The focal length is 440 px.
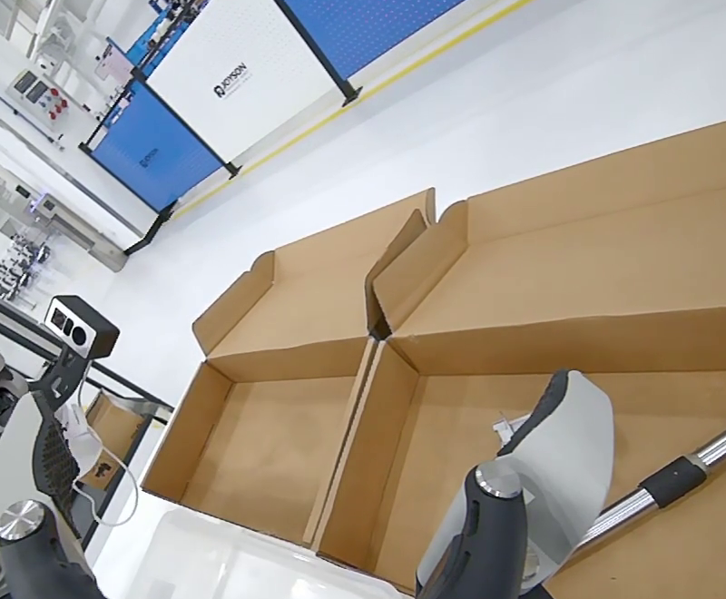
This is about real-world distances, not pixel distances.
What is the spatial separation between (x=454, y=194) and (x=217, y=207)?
242.6 cm

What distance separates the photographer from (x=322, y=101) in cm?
342.0

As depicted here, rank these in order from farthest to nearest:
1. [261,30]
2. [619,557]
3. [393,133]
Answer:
[261,30], [393,133], [619,557]

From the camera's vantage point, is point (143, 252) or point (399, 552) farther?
point (143, 252)

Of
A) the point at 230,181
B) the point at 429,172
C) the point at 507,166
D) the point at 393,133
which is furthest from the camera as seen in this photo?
the point at 230,181

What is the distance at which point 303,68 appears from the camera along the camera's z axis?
3.16 meters

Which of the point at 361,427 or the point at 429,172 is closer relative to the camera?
the point at 361,427

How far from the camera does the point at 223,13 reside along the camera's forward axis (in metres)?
2.93

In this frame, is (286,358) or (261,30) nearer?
(286,358)

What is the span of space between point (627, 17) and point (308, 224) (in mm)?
1609

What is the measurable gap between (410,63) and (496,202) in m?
2.74

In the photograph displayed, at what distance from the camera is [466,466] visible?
14.83 inches

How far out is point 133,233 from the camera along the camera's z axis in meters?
4.10

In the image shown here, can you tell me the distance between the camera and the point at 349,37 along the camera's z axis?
116.07 inches

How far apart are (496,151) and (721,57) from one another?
28.01 inches

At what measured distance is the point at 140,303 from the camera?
334.8 centimetres

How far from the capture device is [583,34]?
197.5 cm

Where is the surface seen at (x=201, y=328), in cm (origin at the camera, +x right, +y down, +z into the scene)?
(-25.6, 4.4, 64.6)

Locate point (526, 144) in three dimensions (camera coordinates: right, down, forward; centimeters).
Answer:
(58.6, -56.3, 173.7)

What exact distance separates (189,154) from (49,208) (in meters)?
1.42

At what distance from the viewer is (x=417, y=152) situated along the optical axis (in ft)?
7.17

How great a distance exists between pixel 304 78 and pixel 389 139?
47.51 inches

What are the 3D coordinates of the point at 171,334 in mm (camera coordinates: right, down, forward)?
(-1238, 219, 2613)
